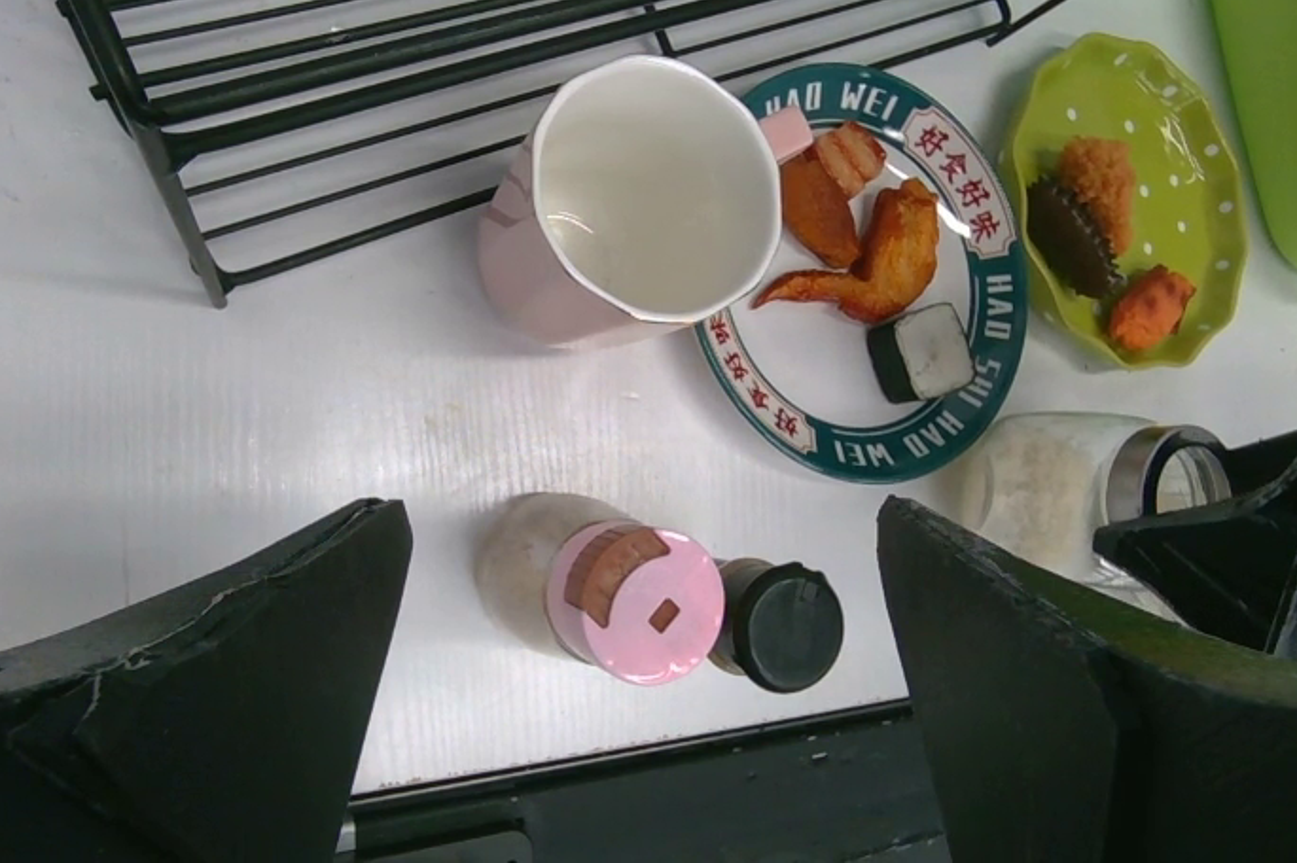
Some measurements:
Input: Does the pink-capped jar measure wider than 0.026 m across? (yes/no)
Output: Yes
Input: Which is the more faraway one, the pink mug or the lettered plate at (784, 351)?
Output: lettered plate
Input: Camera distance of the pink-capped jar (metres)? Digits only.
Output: 0.241
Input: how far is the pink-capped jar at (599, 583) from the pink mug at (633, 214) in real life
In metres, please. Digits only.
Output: 0.146
